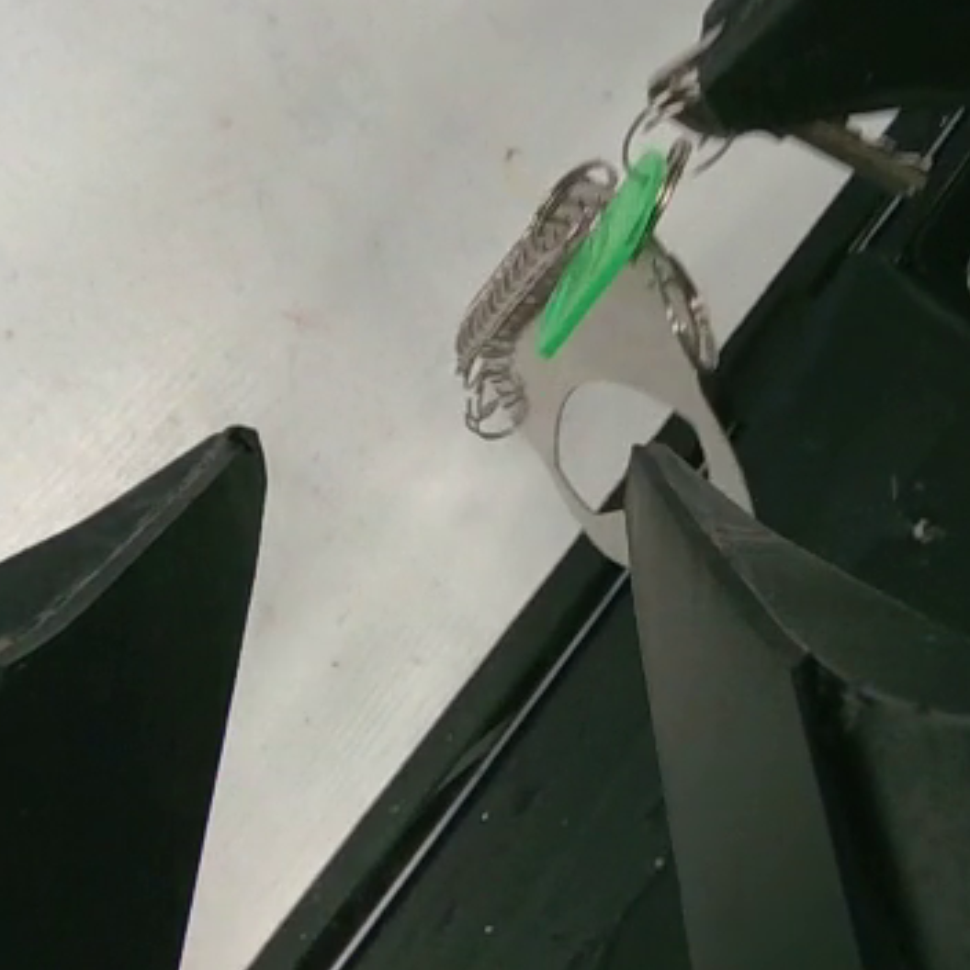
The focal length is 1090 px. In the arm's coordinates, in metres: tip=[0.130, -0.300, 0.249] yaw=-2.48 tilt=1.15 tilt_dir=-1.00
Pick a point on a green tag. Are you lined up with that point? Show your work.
Green tag: at (604, 254)
Going straight down, the gripper lands at: (340, 552)
Offset right in the picture ≈ 0.029 m
Offset up in the picture ≈ 0.037 m
Picture right, in the arm's axes = (cos(yaw), sin(yaw)) = (cos(-2.48), sin(-2.48)) = (-0.789, -0.614)
Picture up, in the arm's axes = (-sin(yaw), cos(yaw)) = (0.614, -0.789)
Move = offset right · picture right + offset up · picture up = 0.029 · (-0.789, -0.614) + 0.037 · (0.614, -0.789) = (0.000, -0.047) m
Goal = tip + move = (0.130, -0.300) + (0.000, -0.047) = (0.130, -0.347) m
Length of the move = √(0.000² + (-0.047)²) = 0.047 m
Lined up (within 0.02 m)? 0.047 ≥ 0.02, so no
